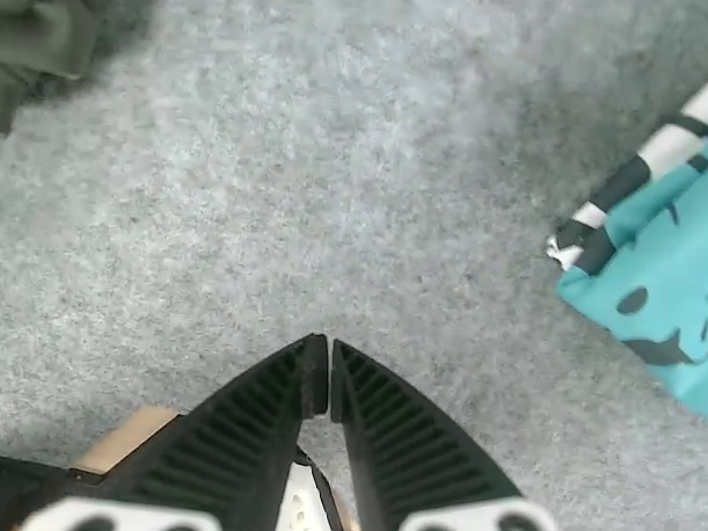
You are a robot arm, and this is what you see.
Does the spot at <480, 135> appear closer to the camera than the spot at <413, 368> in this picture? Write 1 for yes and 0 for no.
1
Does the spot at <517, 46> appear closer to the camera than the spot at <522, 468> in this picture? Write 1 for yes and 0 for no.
1
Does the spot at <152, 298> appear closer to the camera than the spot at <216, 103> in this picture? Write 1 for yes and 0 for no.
0
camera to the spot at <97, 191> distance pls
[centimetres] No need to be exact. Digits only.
20
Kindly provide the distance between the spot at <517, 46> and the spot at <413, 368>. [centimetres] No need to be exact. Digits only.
13
